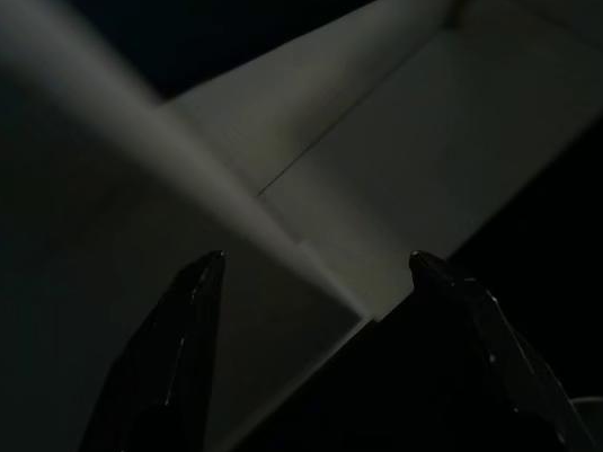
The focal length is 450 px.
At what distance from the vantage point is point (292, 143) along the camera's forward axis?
0.780m

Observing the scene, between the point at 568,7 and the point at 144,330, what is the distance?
902 mm

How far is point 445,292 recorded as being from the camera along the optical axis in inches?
3.53

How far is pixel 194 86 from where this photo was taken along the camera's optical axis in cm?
83.8

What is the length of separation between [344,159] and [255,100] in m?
0.200

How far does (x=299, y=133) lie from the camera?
78.9cm

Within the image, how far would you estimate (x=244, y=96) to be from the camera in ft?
2.693

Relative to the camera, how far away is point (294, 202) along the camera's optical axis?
0.762 meters

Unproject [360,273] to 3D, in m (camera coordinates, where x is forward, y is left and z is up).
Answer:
(0.702, -0.090, -0.072)

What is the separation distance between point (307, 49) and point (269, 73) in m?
0.082

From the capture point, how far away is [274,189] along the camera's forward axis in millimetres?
773

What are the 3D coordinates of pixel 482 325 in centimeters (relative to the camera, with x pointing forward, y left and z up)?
(7.9, -3.1, -1.7)

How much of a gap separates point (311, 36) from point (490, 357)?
834mm

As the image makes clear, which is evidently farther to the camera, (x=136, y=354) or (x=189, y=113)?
(x=189, y=113)

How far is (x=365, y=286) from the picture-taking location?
27.27 inches

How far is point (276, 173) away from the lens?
77.8 centimetres

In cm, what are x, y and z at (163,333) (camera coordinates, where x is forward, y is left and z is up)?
(7.7, 2.3, -1.8)

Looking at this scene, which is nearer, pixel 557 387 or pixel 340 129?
pixel 557 387
